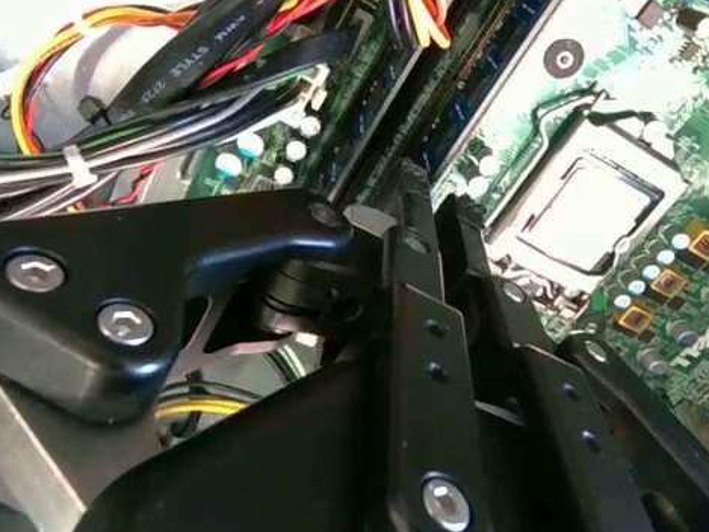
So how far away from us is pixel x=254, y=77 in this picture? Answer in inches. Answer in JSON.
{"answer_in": 4.8}
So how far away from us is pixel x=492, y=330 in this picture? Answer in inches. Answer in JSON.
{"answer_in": 4.4}
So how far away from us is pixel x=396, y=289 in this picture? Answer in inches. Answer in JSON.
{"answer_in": 3.9}
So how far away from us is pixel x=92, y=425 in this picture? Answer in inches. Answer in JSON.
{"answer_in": 2.8}
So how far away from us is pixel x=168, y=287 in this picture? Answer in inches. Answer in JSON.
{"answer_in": 3.2}
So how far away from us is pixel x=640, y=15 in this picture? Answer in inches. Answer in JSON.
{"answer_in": 6.4}
